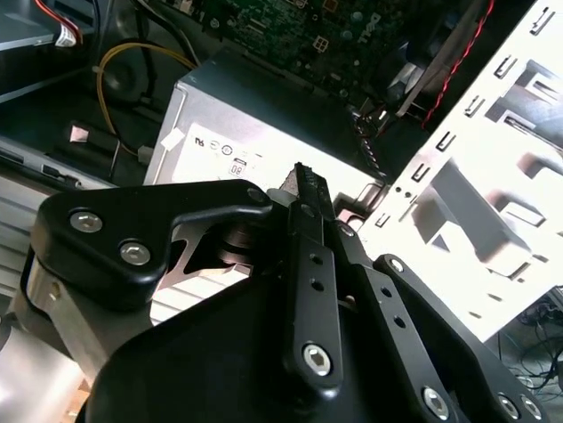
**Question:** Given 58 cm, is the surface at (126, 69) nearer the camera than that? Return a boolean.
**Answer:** true

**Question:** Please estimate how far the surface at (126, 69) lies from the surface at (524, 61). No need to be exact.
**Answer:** 32 cm

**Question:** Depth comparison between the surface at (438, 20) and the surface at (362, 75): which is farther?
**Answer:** the surface at (362, 75)

